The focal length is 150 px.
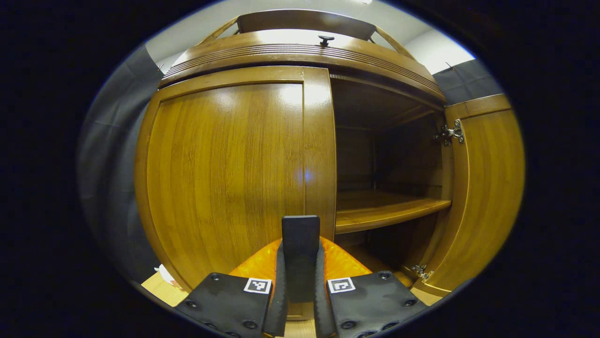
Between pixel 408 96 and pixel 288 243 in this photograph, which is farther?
pixel 408 96

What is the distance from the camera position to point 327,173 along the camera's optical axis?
0.15 meters

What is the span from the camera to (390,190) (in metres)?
0.42

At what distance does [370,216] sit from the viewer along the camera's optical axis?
19.0cm

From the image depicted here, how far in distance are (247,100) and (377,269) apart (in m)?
0.57

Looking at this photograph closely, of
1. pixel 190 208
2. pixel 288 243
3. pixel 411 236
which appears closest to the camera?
pixel 288 243

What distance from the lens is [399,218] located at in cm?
17.5

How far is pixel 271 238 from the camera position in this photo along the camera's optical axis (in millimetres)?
147

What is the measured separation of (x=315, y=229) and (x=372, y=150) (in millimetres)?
519

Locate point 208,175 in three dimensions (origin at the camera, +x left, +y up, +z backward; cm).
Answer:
(9.6, -0.5, -13.8)

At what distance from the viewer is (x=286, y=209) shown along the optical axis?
5.88 inches

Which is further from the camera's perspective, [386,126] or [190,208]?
[386,126]

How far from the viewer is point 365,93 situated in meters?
0.20

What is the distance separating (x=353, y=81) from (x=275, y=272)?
10.14 inches

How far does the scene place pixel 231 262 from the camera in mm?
140

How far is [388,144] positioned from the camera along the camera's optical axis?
43.1 cm

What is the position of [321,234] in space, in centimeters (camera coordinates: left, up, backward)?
(-2.4, -8.0, -15.3)

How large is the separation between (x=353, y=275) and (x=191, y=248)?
19.1cm

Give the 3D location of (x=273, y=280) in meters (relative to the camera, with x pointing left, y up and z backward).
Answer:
(0.016, -0.077, -0.069)

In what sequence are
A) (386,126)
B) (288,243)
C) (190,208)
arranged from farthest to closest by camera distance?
1. (386,126)
2. (190,208)
3. (288,243)

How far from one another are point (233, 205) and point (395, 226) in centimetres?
46.1

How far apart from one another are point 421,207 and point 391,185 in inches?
9.54

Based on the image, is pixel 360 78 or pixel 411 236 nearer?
pixel 360 78
